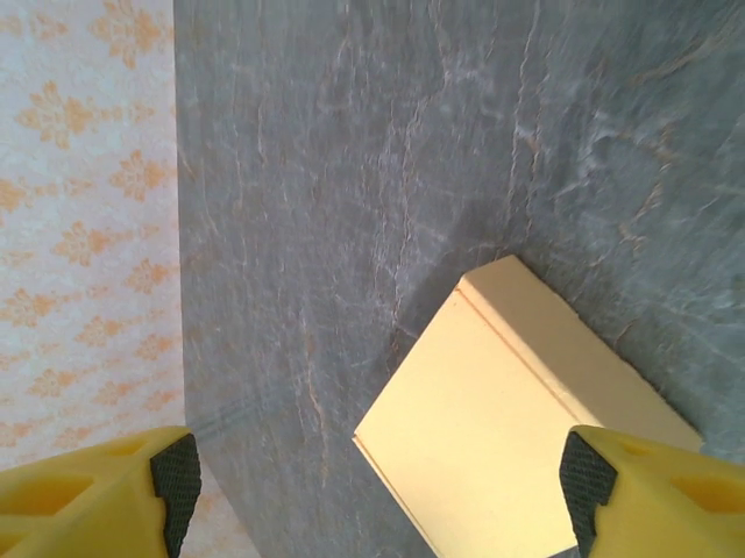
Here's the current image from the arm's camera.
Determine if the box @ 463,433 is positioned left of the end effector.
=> No
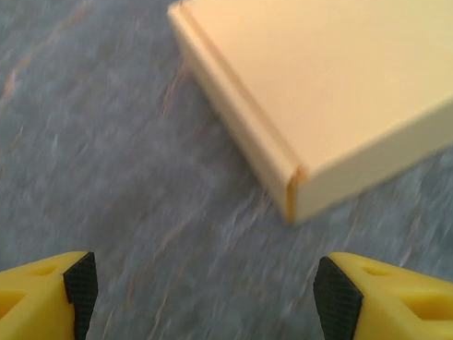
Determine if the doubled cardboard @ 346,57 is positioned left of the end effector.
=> No
